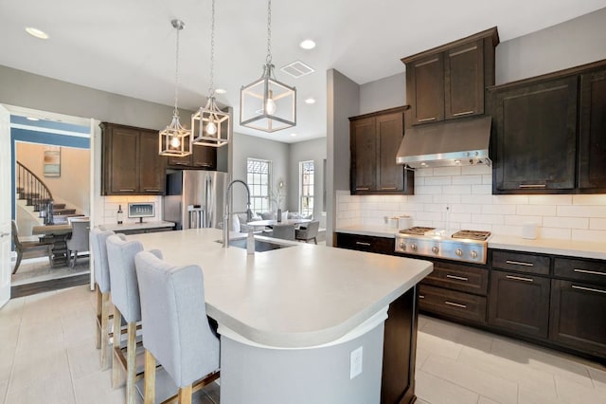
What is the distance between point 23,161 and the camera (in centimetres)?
769

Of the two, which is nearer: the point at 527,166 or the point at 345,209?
the point at 527,166

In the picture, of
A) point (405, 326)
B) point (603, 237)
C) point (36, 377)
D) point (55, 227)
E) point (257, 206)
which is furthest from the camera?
point (257, 206)

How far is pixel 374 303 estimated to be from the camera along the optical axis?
1.14 meters

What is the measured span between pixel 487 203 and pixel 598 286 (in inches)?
48.1

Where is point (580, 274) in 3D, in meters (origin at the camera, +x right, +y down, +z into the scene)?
(2.26, 0.59, 2.27)

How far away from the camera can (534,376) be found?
215 centimetres

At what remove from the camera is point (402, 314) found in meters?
1.64

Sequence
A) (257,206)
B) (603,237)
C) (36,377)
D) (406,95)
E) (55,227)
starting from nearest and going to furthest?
(36,377), (603,237), (406,95), (55,227), (257,206)

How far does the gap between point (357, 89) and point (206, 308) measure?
391cm

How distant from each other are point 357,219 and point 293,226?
1848mm

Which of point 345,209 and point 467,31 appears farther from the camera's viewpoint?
point 345,209

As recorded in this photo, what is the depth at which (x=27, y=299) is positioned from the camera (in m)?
3.72

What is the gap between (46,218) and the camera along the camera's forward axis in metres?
7.30

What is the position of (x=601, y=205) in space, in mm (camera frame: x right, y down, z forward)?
(2777, 31, 2594)

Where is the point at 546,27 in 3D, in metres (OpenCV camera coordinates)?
(2.45, -1.75, 2.81)

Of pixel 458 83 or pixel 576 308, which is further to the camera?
pixel 458 83

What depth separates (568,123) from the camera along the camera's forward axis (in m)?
2.53

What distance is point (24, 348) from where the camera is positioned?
8.30 feet

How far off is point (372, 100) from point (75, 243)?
18.7 ft

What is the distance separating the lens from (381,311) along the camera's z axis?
132cm

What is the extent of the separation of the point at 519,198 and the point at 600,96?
109 centimetres

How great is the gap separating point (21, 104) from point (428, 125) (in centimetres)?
524
